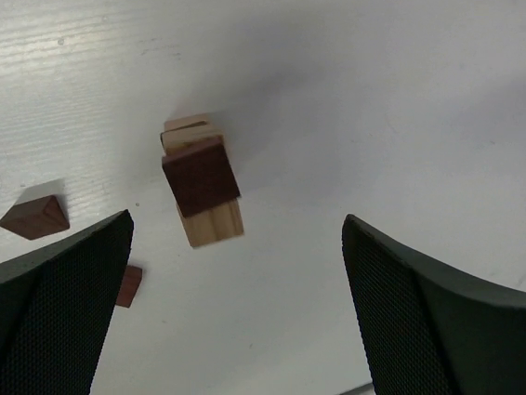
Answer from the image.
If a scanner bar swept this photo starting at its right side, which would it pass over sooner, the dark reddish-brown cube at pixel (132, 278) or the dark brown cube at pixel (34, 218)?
The dark reddish-brown cube.

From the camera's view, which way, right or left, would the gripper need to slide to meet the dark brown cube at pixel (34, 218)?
Left.

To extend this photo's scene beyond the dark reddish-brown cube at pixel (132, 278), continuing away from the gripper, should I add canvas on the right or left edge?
Left.

